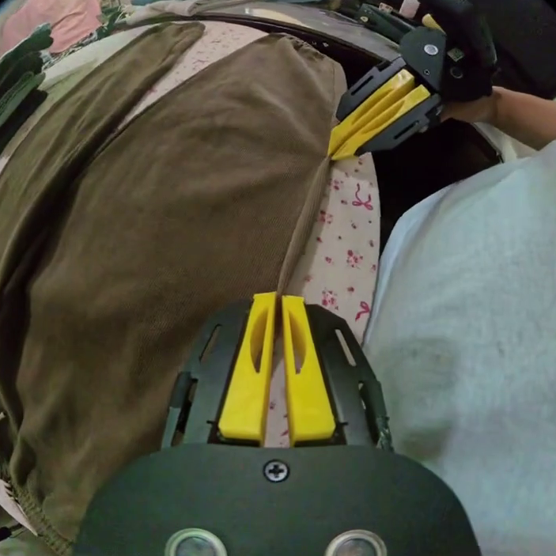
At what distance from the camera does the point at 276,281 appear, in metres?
0.191 metres
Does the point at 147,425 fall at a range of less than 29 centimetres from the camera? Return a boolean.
true
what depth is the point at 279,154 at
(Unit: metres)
0.223 metres
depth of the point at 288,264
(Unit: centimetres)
19.0 centimetres
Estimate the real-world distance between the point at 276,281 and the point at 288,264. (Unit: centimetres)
1.8 centimetres
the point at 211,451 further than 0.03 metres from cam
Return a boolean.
true
